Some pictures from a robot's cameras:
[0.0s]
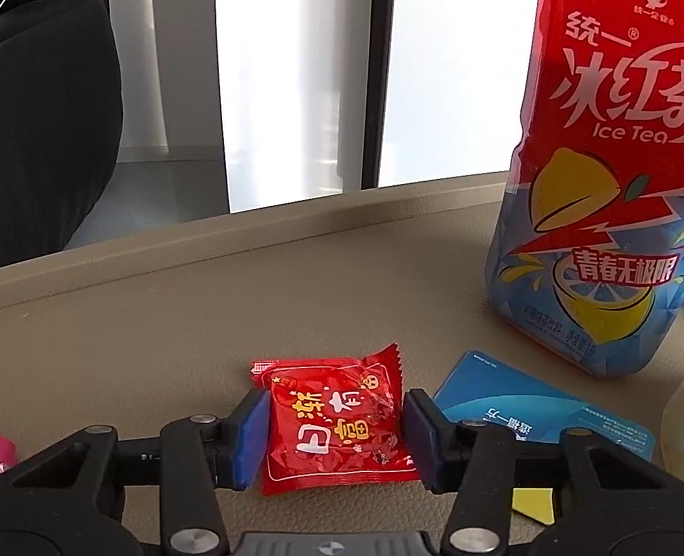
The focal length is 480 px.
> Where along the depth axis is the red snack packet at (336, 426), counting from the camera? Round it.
Depth: 6 inches.
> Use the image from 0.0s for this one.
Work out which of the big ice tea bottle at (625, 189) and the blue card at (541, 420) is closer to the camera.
The big ice tea bottle, by the look of it.
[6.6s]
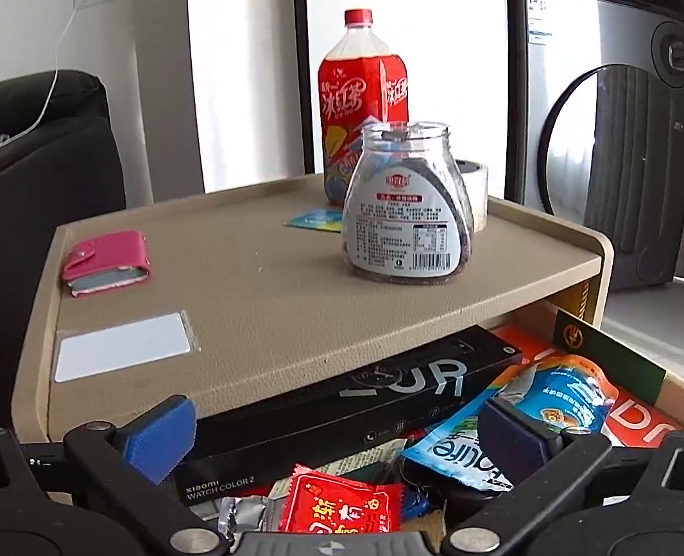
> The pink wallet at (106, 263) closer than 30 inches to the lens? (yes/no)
yes
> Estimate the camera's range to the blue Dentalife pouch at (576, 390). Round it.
That's 11 inches.
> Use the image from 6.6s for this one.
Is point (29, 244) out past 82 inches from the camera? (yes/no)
no
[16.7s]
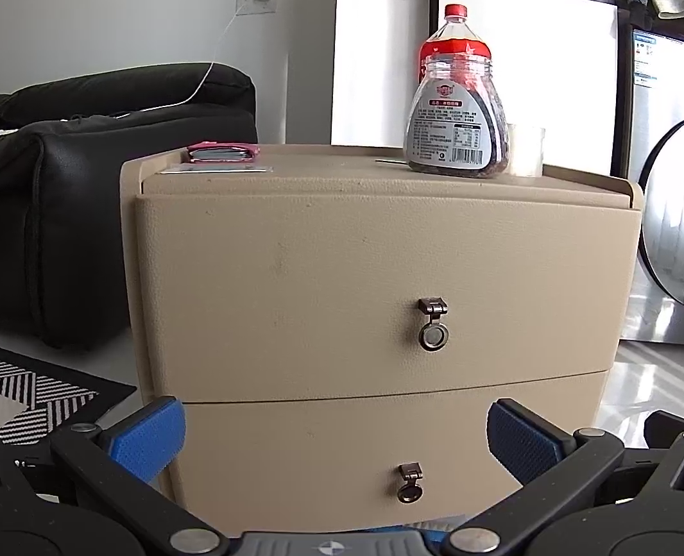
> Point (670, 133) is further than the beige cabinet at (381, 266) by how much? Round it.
23 inches farther.
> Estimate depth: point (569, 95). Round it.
40 inches from the camera.
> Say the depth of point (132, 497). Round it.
Maybe 3 inches.
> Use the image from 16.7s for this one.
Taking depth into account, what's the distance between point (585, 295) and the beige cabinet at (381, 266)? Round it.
About 7 inches apart.
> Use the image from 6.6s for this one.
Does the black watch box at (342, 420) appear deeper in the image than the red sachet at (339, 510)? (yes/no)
yes
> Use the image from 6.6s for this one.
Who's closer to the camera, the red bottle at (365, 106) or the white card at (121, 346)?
The closer one is the white card.
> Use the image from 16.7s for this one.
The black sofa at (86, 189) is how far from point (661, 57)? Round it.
About 53 inches, straight-line.
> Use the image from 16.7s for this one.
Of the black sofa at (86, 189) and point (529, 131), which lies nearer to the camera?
That's point (529, 131).
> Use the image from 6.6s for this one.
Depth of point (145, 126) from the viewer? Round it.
Its depth is about 61 inches.
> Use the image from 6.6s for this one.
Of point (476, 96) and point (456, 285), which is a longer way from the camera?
That's point (476, 96).
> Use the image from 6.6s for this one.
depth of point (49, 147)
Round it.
About 39 inches.
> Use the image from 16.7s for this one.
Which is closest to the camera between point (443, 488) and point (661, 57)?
point (443, 488)
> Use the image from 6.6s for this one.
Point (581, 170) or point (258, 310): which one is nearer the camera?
Point (258, 310) is closer.
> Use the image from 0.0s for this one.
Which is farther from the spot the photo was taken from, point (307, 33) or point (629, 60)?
It would be point (307, 33).
